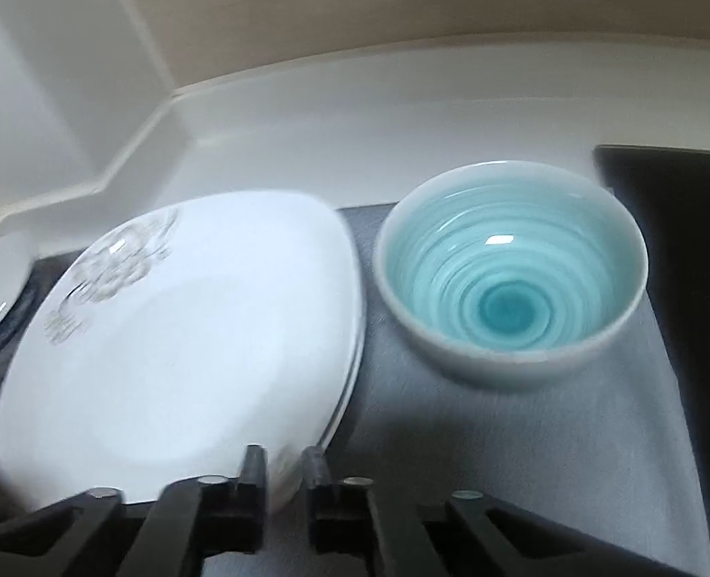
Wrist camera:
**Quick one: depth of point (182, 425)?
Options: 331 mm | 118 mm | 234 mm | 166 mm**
234 mm

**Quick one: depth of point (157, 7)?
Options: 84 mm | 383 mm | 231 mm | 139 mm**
383 mm

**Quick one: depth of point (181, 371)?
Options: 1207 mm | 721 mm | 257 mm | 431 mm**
257 mm

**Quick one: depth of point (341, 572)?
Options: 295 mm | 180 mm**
180 mm

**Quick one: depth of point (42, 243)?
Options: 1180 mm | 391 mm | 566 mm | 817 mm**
391 mm

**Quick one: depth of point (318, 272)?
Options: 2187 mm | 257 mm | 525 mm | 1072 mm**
257 mm

